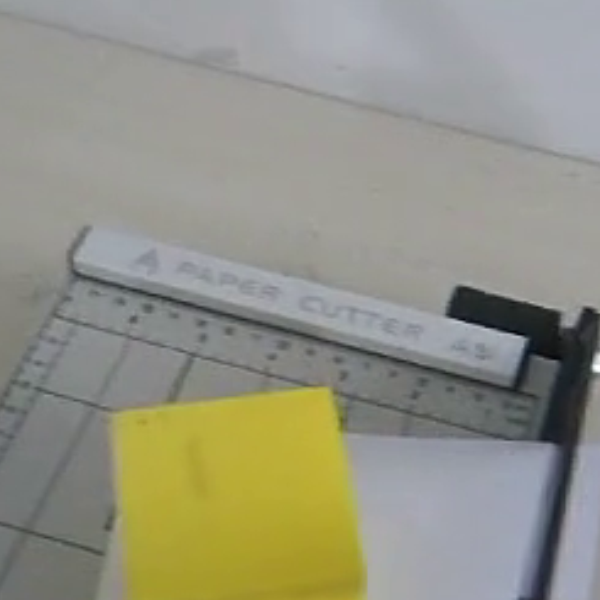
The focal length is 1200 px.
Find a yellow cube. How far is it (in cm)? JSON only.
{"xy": [238, 542], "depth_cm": 30.7}
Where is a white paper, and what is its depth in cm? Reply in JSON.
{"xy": [446, 505], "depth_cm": 38.4}
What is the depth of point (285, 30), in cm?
51.5
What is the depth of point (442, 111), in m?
0.52
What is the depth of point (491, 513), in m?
0.38
